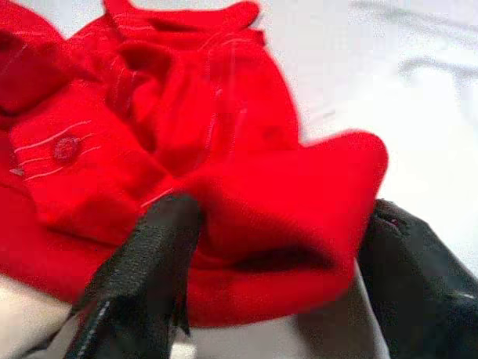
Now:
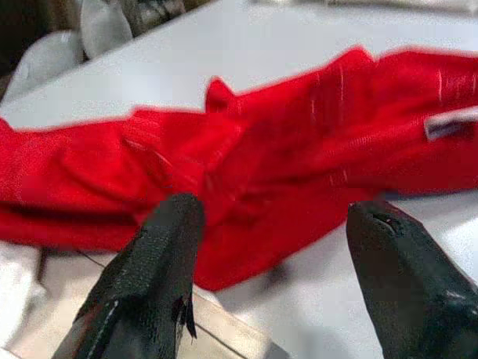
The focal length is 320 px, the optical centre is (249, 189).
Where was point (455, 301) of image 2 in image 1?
on the gripper
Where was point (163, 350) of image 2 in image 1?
on the gripper
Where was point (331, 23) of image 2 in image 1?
out of view
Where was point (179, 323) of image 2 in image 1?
on the gripper
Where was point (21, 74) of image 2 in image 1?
out of view
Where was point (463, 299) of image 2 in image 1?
on the gripper
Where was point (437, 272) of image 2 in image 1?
on the gripper
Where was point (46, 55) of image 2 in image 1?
out of view
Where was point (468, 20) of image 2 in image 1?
out of view
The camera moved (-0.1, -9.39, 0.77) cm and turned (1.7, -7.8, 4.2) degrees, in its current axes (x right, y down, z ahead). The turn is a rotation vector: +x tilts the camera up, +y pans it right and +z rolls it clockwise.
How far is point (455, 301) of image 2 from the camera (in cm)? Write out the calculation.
In image 1: it moves with the camera, so can't triangulate
Depth ~ 5.7 cm
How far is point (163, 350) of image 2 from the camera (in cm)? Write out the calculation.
In image 1: it moves with the camera, so can't triangulate
Depth ~ 6.7 cm
